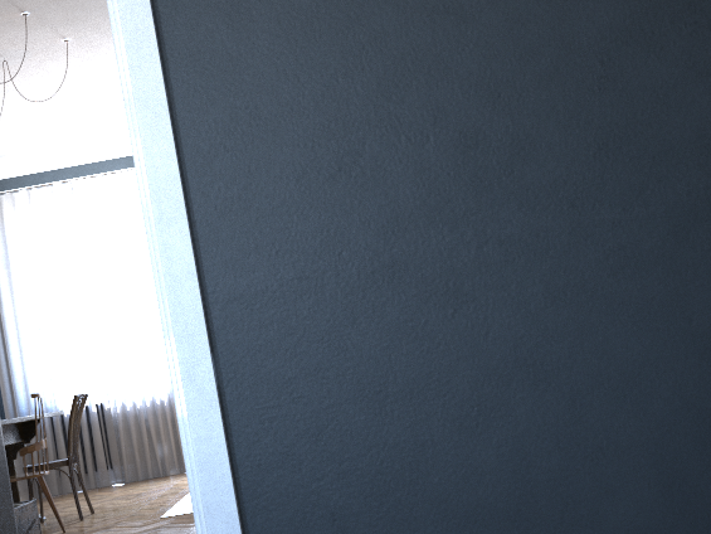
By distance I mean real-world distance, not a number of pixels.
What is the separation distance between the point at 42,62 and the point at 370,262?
213 inches

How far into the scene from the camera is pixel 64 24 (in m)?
6.68

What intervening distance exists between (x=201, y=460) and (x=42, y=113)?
6629mm

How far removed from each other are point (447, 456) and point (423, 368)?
20cm

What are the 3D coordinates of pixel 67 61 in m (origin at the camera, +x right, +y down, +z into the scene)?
(-1.81, -1.29, 6.95)

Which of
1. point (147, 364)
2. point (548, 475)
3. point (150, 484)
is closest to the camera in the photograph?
point (548, 475)

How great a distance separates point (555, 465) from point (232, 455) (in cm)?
71

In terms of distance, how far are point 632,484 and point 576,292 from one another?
434mm

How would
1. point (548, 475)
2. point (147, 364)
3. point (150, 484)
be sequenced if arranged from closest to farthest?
point (548, 475) < point (150, 484) < point (147, 364)

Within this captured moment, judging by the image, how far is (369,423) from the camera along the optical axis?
2.46 metres

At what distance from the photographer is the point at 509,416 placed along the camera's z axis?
2.47 m

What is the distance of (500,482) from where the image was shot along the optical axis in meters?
2.46

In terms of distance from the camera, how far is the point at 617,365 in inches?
97.9

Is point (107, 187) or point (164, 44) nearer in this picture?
point (164, 44)

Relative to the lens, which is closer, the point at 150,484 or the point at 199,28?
the point at 199,28

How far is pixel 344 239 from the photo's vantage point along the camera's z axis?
8.21ft

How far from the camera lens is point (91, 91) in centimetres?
816

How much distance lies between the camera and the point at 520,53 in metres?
2.55

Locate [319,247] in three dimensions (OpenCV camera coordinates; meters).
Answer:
(-0.08, -0.04, 2.50)

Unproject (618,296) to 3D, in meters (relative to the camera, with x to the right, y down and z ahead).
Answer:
(0.58, 0.07, 2.50)

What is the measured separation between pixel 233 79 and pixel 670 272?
106cm

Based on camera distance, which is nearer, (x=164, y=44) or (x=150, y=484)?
(x=164, y=44)

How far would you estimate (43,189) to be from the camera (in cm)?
1004
